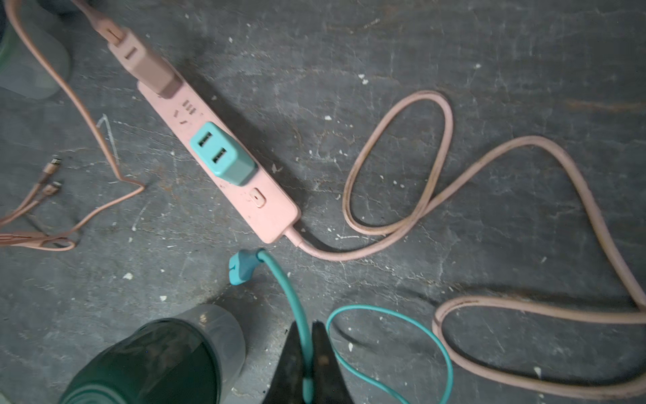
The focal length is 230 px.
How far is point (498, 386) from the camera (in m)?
0.192
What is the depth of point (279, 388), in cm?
6.1
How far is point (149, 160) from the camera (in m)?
0.272
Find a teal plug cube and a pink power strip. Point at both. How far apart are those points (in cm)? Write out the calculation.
Teal plug cube: at (220, 152), depth ≈ 17.7 cm
Pink power strip: at (261, 201), depth ≈ 21.2 cm
Difference in the image plane ≈ 4.3 cm
Depth difference = 21.2 − 17.7 = 3.5 cm
Straight-line distance = √(difference in the image plane² + depth difference²) = √(4.3² + 3.5²) = 5.5 cm
